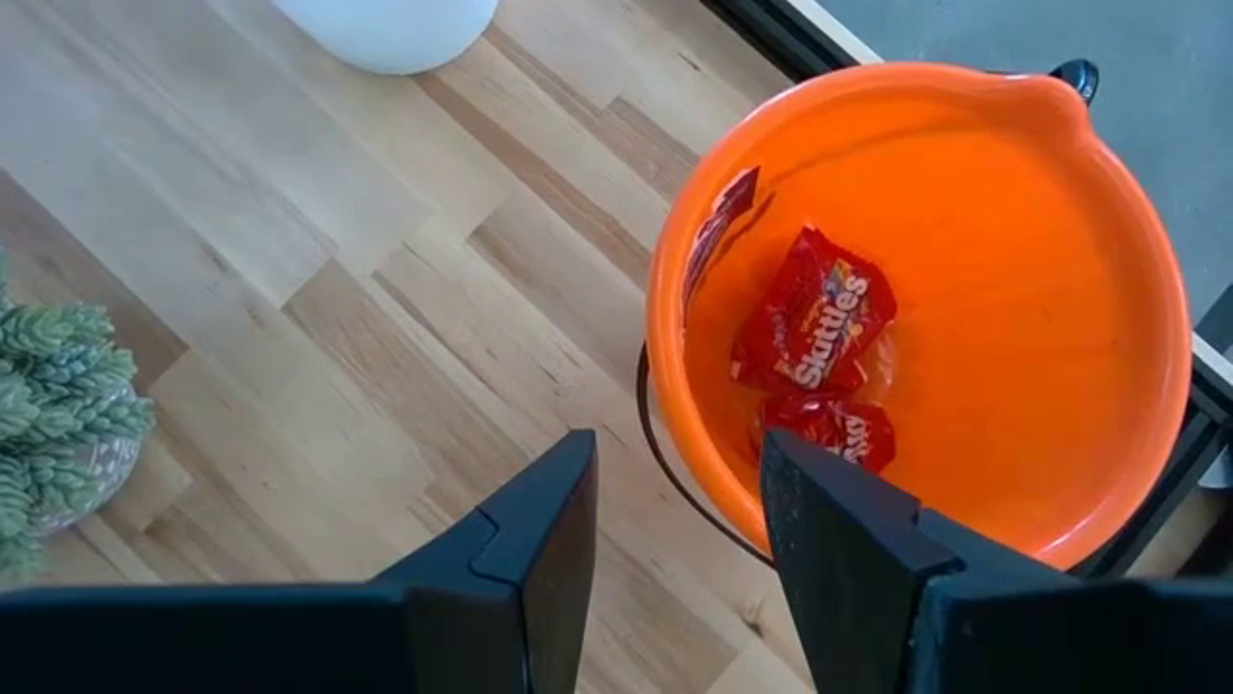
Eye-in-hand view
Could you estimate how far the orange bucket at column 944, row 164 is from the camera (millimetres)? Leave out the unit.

226

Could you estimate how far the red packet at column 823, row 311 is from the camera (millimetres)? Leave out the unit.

298

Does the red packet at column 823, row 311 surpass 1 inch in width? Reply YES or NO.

YES.

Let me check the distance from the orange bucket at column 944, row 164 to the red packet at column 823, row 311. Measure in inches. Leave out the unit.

3.6

